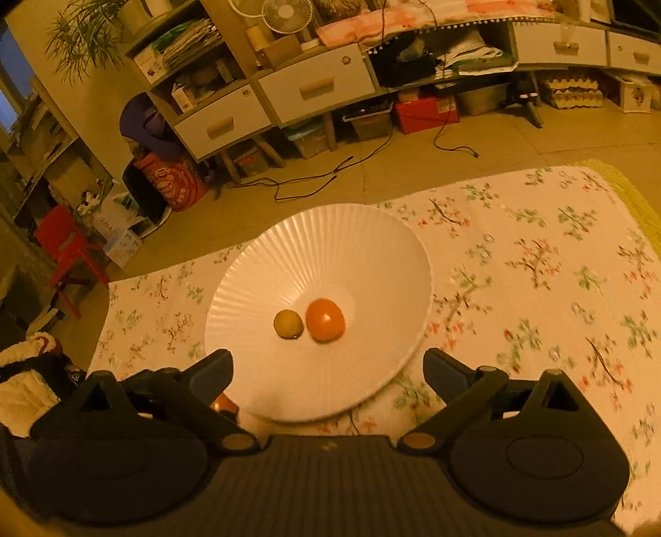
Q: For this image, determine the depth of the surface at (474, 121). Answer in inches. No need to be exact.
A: 36 inches
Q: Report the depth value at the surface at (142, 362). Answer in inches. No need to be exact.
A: 13 inches
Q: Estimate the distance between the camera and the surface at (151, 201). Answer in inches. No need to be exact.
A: 50 inches
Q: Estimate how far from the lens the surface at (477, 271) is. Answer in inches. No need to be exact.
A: 10 inches
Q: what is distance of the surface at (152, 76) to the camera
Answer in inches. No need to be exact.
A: 32 inches
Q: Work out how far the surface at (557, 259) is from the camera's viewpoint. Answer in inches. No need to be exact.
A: 8 inches
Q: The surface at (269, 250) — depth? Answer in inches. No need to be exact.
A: 12 inches
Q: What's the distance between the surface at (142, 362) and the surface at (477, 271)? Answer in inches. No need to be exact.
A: 16 inches
